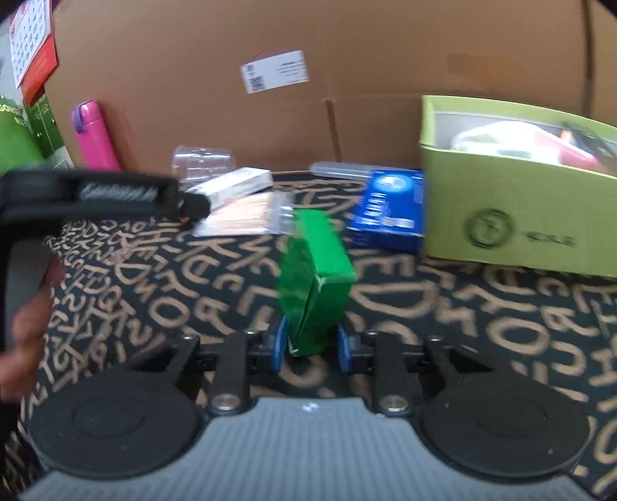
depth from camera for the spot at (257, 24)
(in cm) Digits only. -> 25.3
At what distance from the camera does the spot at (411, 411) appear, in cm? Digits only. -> 5.4
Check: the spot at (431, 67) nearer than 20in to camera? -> Yes.
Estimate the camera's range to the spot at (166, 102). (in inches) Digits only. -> 13.9
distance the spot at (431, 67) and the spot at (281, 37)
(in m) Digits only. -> 0.170
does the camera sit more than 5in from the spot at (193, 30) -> Yes.
